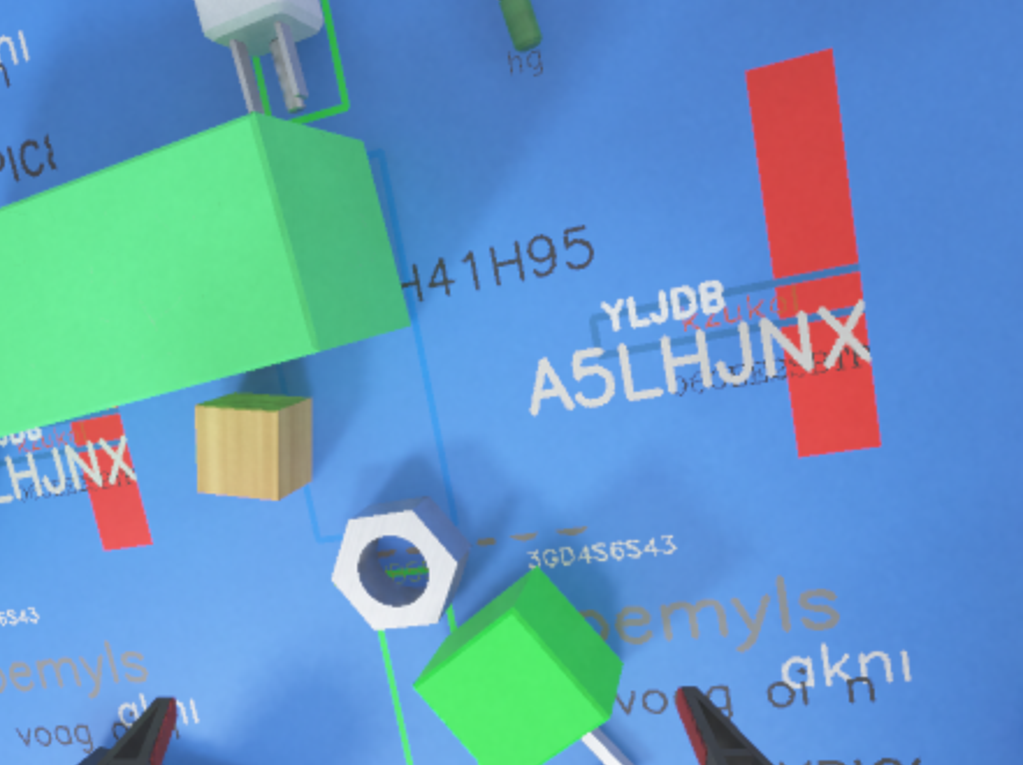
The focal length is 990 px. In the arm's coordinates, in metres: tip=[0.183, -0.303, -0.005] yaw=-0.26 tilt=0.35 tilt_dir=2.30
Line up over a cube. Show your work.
Cube: pixel (523, 680)
Going straight down, the gripper lands at: (512, 565)
Offset right in the image ≈ 0.009 m
Offset up in the image ≈ -0.017 m
Image right, in the arm's axes = (cos(yaw), sin(yaw)) = (cos(-0.26), sin(-0.26)) = (0.966, -0.257)
Image up, in the arm's axes = (-sin(yaw), cos(yaw)) = (0.257, 0.966)
Move = offset right · image right + offset up · image up = 0.009 · (0.966, -0.257) + (-0.017) · (0.257, 0.966) = (0.004, -0.019) m
Target = tip + move = (0.183, -0.303) + (0.004, -0.019) = (0.187, -0.322) m
Length of the move = √(0.004² + (-0.019)²) = 0.019 m
Lined up already (within 0.02 m)? 0.019 < 0.02, so yes
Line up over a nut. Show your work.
Nut: pixel (379, 585)
Going straight down, the gripper lands at: (512, 565)
Offset right in the image ≈ -0.037 m
Offset up in the image ≈ -0.006 m
Image right, in the arm's axes = (cos(yaw), sin(yaw)) = (cos(-0.26), sin(-0.26)) = (0.966, -0.257)
Image up, in the arm's axes = (-sin(yaw), cos(yaw)) = (0.257, 0.966)
Move = offset right · image right + offset up · image up = -0.037 · (0.966, -0.257) + (-0.006) · (0.257, 0.966) = (-0.037, 0.004) m
Target = tip + move = (0.183, -0.303) + (-0.037, 0.004) = (0.146, -0.299) m
Length of the move = √((-0.037)² + 0.004²) = 0.037 m
Lined up already (within 0.02 m)? 0.037 ≥ 0.02, so no
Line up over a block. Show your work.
Block: pixel (254, 446)
Going straight down, the gripper lands at: (512, 565)
Offset right in the image ≈ -0.066 m
Offset up in the image ≈ 0.037 m
Image right, in the arm's axes = (cos(yaw), sin(yaw)) = (cos(-0.26), sin(-0.26)) = (0.966, -0.257)
Image up, in the arm's axes = (-sin(yaw), cos(yaw)) = (0.257, 0.966)
Move = offset right · image right + offset up · image up = -0.066 · (0.966, -0.257) + 0.037 · (0.257, 0.966) = (-0.054, 0.053) m
Target = tip + move = (0.183, -0.303) + (-0.054, 0.053) = (0.129, -0.250) m
Length of the move = √((-0.054)² + 0.053²) = 0.076 m
Lined up already (within 0.02 m)? 0.076 ≥ 0.02, so no
